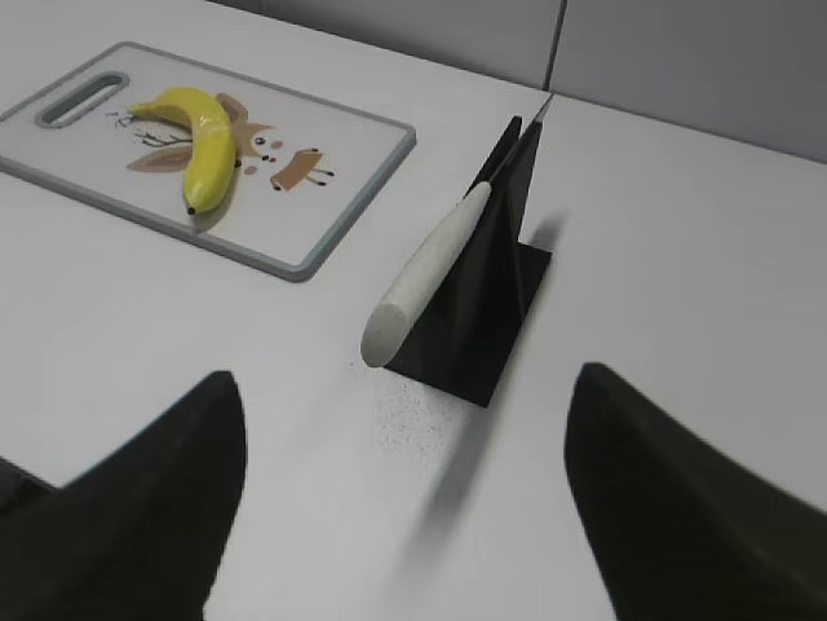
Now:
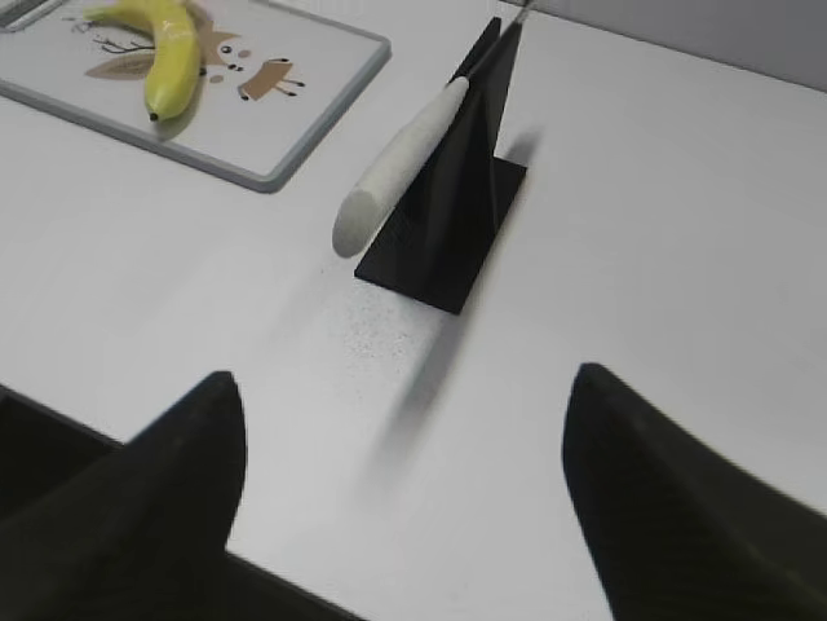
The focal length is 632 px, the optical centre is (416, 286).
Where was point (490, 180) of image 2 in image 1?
[515, 272]
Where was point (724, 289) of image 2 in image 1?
[757, 377]
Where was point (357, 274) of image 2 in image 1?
[384, 365]
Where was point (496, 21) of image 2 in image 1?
[517, 120]
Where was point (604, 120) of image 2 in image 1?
[627, 203]
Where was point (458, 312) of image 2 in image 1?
[486, 404]
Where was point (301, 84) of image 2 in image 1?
[331, 174]
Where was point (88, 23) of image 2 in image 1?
[130, 118]
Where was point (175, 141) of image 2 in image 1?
[210, 233]
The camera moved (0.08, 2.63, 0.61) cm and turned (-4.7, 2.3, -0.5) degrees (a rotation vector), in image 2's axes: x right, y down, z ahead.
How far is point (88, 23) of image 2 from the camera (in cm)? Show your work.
Match in image 1: (130, 118)
Lens distortion: small
With the camera's turn undone = (130, 118) rotated by (4.7, -2.3, 0.5) degrees = (93, 54)
Shift in y = 54 - 23 = 31 px
Pixels from centre = 54 - 286 = -232 px
Depth = (focal length * move down - pixels from centre * move ahead) / shift = (632 * 2.63 - (-232) * 0.61) / 31 = (1662.16 - (-141.52)) / 31 = 1803.68 / 31 = 58.2 cm
